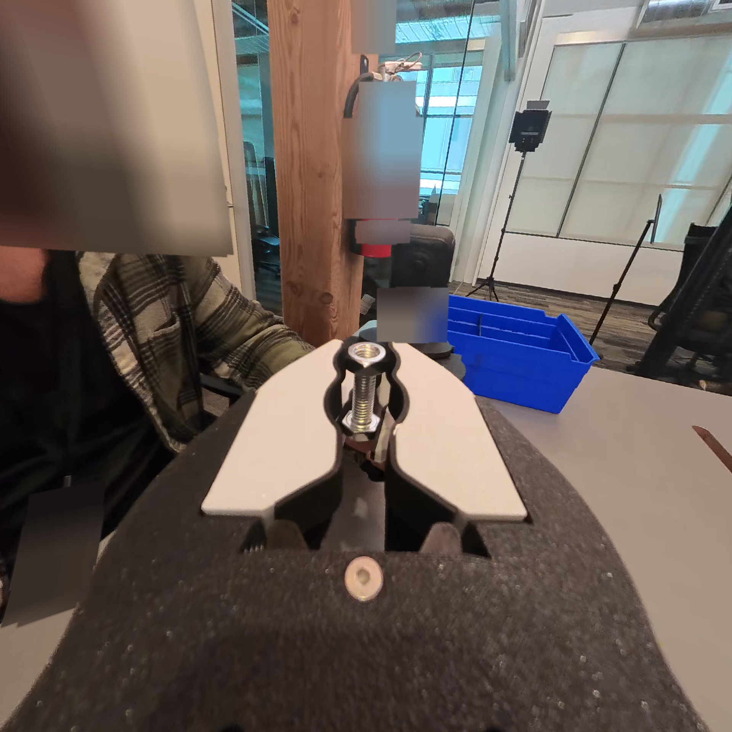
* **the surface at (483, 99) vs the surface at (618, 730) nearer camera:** surface at (618, 730)
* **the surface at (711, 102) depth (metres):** 3.30
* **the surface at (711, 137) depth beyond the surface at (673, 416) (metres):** 2.92
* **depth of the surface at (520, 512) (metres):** 0.06
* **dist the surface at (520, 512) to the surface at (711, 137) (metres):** 5.68
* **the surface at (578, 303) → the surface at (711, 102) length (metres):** 2.32
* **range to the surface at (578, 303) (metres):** 4.10
